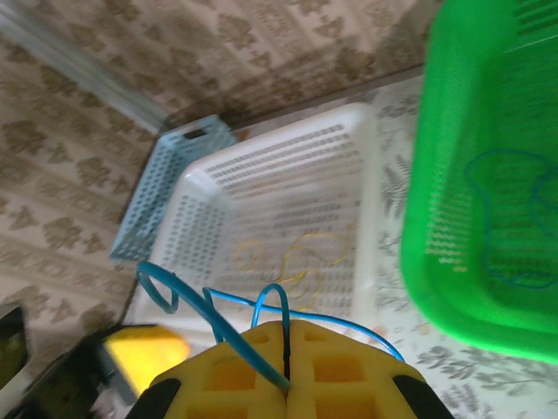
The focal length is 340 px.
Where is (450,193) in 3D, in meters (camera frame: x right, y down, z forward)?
(0.154, -0.015, 0.310)

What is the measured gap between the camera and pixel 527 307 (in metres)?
0.282

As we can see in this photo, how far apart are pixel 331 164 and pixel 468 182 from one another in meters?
0.166

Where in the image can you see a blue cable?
(222, 319)

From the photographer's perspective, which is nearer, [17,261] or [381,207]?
[381,207]

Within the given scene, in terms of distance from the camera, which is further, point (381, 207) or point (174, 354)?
point (381, 207)

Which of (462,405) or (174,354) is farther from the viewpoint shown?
(462,405)

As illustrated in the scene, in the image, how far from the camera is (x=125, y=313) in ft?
2.491

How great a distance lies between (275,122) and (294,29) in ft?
0.562

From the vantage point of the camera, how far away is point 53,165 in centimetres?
66.8

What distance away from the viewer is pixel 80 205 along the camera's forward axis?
70.1 centimetres

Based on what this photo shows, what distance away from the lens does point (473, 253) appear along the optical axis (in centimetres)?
31.6

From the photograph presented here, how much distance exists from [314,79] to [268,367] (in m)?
0.587

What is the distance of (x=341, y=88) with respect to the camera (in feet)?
1.940

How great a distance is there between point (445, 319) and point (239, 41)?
1.671ft

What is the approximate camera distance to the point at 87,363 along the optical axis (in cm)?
25.5

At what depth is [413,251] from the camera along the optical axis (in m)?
0.270

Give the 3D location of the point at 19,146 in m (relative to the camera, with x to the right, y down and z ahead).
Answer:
(-0.489, -0.118, 0.629)
